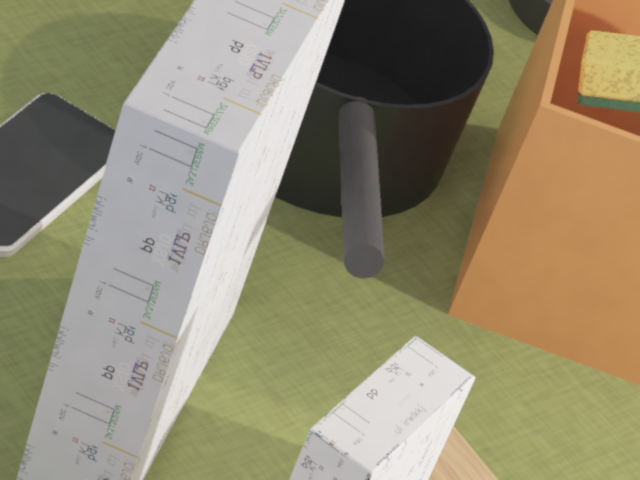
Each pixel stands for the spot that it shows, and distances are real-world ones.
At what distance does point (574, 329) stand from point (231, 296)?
227 millimetres

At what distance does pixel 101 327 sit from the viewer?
3.607 feet

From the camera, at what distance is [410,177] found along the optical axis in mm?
1425

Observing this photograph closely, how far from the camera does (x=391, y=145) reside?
139.3cm

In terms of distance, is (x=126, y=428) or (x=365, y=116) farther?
(x=365, y=116)

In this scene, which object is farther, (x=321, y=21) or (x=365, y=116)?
(x=365, y=116)

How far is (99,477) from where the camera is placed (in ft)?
3.811

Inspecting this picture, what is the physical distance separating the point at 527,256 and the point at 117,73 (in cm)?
30.7

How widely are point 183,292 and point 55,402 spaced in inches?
4.43

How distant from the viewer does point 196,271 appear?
106.0cm

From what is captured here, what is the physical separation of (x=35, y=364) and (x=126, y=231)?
0.230m

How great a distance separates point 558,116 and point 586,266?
0.108 meters

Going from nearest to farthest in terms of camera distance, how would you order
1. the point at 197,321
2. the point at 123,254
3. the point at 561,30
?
1. the point at 123,254
2. the point at 197,321
3. the point at 561,30

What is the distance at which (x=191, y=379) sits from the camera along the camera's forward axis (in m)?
1.254

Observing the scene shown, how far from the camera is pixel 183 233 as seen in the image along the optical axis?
1049 millimetres

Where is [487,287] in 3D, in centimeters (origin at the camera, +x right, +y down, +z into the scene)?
(10.1, 2.9, 137.1)

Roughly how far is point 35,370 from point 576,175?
1.074 ft

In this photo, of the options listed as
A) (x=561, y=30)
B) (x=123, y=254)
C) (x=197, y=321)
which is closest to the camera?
(x=123, y=254)

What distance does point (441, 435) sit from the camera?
3.665ft

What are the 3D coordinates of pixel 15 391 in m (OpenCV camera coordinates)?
(-0.167, 0.083, 1.247)

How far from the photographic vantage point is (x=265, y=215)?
1271mm

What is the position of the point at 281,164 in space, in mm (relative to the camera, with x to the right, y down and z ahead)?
(-21, -41, 1235)

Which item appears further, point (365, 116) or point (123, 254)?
point (365, 116)
